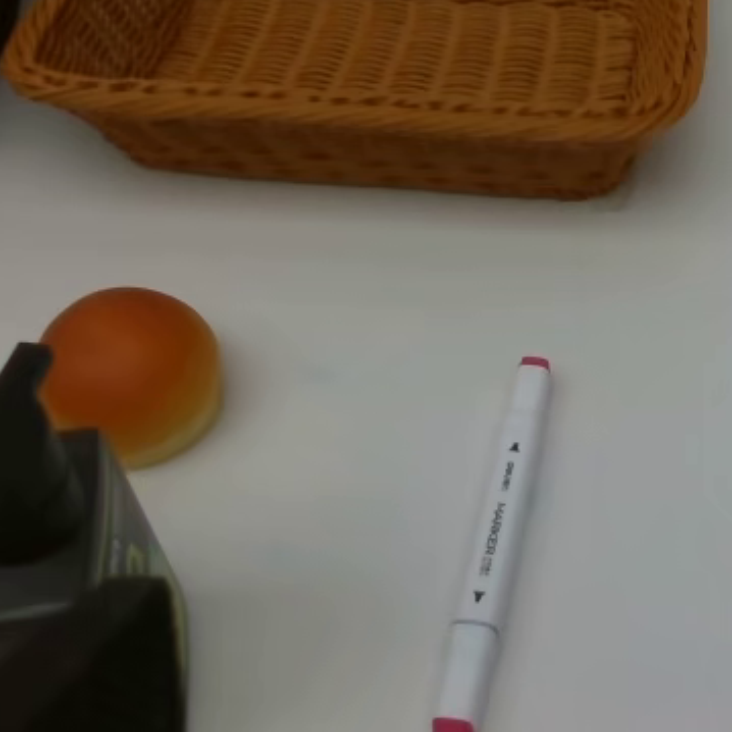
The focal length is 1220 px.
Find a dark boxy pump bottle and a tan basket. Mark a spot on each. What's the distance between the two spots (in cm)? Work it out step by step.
Dark boxy pump bottle: pixel (39, 504), depth ≈ 31.4 cm
Tan basket: pixel (465, 35), depth ≈ 64.1 cm
Offset across the image ≈ 21.3 cm
Depth offset = 64.1 - 31.4 = 32.7 cm
Total distance = √(offset across the image² + depth offset²) = √(21.3² + 32.7²) = 39.0 cm
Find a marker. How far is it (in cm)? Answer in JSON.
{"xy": [488, 582], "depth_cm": 41.1}
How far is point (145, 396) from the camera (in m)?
0.439
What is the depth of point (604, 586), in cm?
42.4
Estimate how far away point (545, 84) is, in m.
0.612
